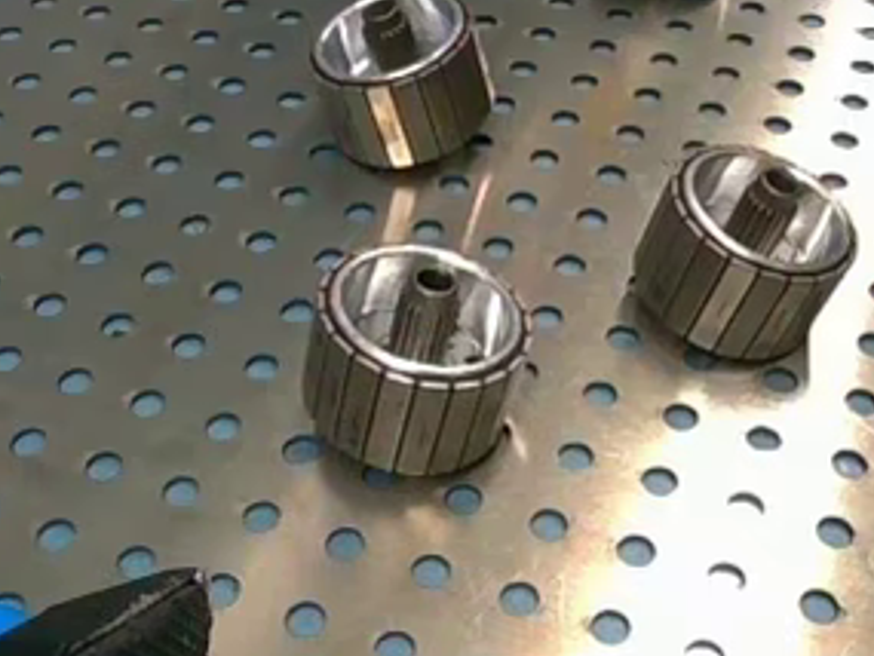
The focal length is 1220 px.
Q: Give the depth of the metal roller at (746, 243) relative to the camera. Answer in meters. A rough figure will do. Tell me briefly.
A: 0.23 m from the camera.
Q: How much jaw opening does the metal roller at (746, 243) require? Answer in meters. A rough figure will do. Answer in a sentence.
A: My estimate is 0.04 m.
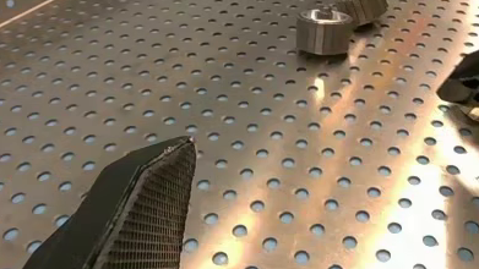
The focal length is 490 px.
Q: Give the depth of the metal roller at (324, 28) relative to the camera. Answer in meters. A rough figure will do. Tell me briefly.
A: 0.29 m from the camera.
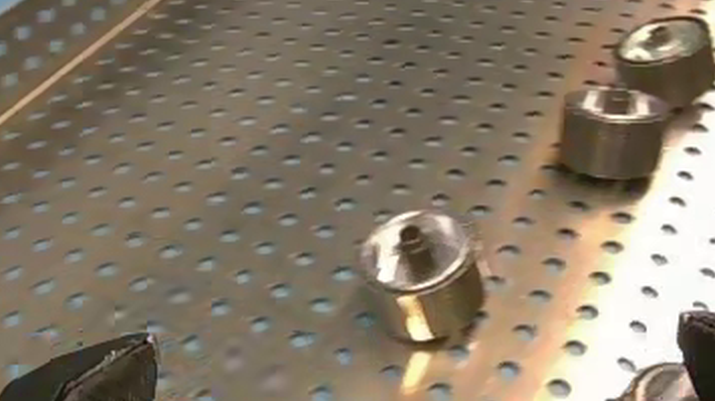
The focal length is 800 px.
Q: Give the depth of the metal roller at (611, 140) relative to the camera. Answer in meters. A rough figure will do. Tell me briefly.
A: 0.26 m from the camera.
